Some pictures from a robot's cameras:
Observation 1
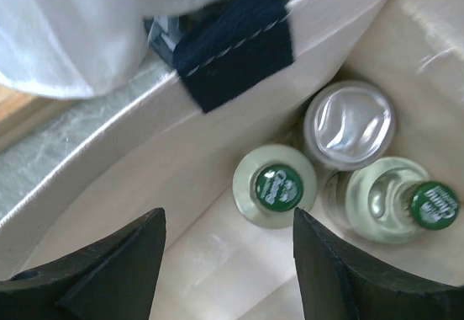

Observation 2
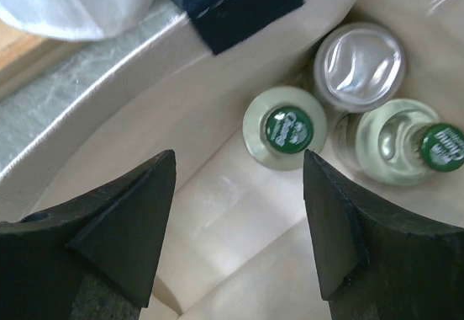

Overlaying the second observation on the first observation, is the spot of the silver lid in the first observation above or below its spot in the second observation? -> below
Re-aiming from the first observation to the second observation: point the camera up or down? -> down
